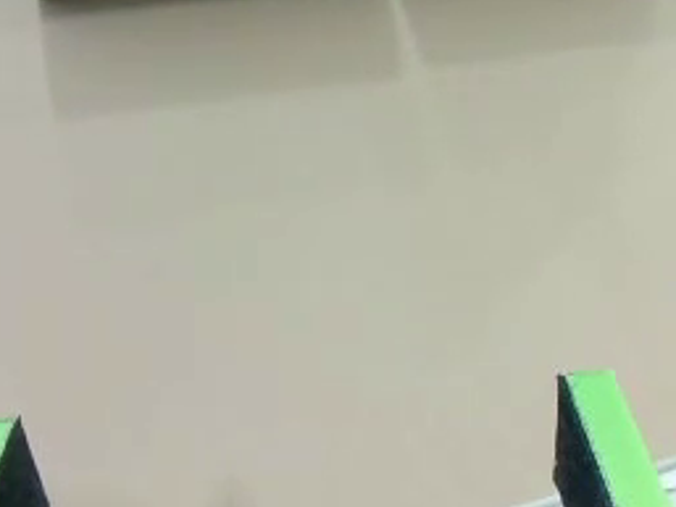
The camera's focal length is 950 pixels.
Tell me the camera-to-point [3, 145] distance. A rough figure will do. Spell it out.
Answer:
Five hundred thirty-eight millimetres.
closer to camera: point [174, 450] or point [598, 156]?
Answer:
Point [174, 450].
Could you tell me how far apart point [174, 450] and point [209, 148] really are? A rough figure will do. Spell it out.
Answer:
One hundred seventy-seven millimetres.
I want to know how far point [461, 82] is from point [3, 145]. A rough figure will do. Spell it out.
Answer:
Two hundred eighty-five millimetres.
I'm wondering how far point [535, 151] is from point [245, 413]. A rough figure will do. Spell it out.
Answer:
Two hundred forty-two millimetres.
